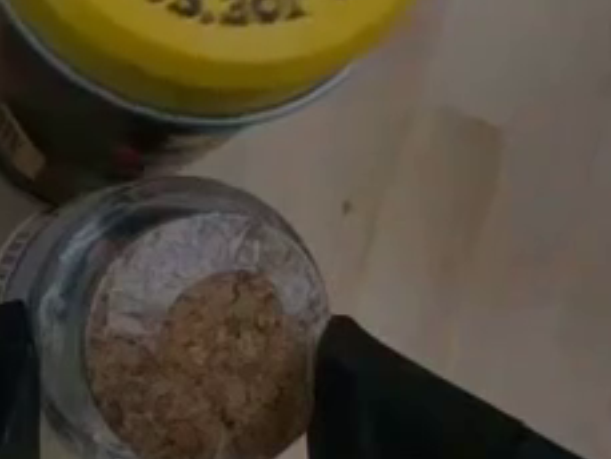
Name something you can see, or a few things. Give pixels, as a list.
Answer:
- small clear jar (188, 332)

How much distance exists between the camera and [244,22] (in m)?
0.083

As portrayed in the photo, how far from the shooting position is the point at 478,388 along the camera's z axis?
1.239 feet

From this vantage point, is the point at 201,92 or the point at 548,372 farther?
the point at 548,372

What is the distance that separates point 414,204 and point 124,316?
0.942ft

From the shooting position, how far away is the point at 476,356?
379 millimetres

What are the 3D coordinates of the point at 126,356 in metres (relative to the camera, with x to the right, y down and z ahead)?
(-0.020, 0.014, 0.095)

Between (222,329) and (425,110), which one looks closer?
(222,329)

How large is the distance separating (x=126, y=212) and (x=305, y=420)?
32mm

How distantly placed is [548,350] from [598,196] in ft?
0.234

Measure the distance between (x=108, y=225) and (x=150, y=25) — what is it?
0.031m

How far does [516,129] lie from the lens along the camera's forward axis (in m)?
0.396

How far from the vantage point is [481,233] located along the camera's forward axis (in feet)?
1.262

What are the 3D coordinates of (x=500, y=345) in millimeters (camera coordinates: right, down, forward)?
(77, 47, 383)

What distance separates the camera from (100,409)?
0.305ft

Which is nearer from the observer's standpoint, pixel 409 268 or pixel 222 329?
pixel 222 329

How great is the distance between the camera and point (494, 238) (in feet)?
1.269

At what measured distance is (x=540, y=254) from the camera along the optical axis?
0.394 m
